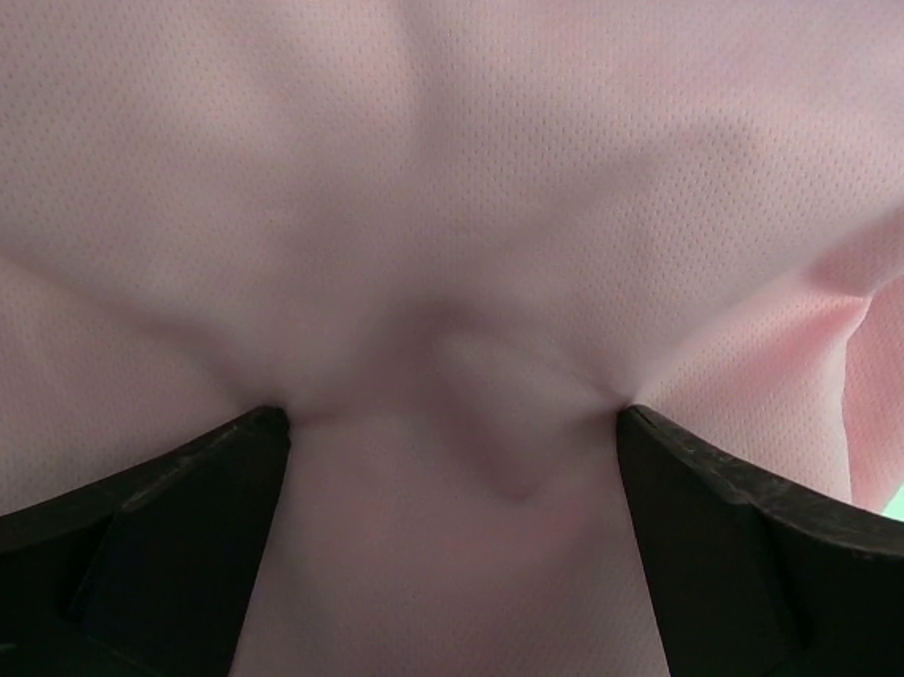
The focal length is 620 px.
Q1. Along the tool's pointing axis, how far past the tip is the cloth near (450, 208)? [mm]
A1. 20 mm

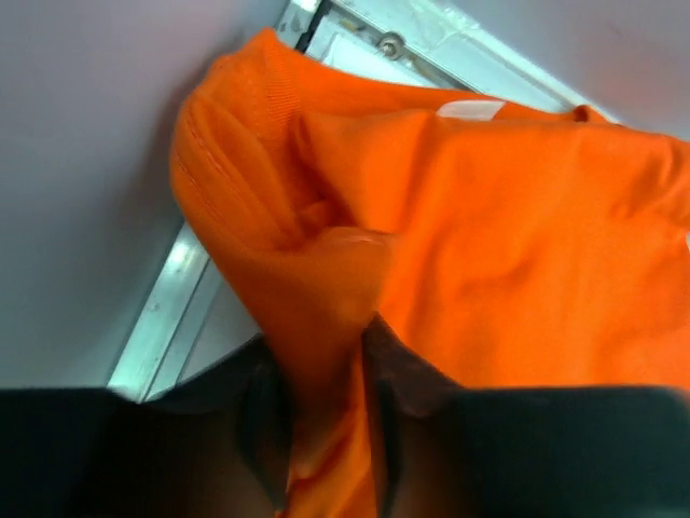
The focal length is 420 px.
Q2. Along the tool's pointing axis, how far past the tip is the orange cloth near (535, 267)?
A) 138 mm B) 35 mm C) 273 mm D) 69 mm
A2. B)

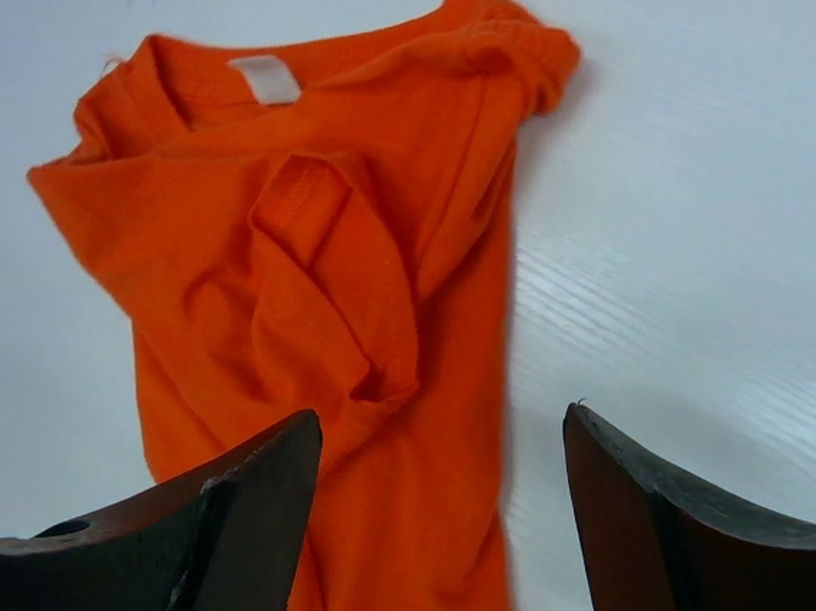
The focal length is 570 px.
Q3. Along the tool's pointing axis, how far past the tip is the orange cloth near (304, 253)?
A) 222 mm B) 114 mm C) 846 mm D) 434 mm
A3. B)

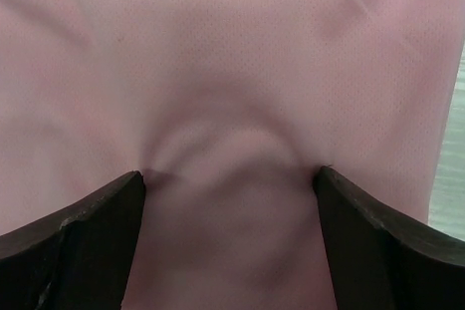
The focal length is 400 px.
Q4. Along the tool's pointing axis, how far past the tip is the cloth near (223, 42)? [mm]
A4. 28 mm

